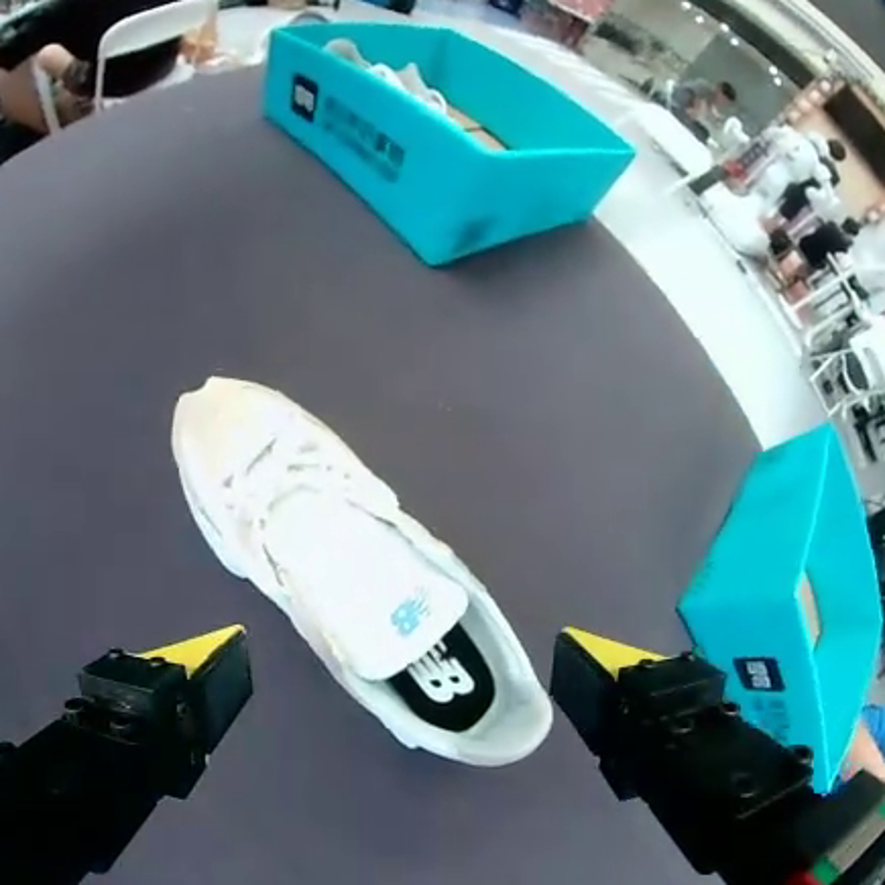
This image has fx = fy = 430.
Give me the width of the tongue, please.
0.054 meters
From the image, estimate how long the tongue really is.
0.097 meters
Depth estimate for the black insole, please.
0.222 meters
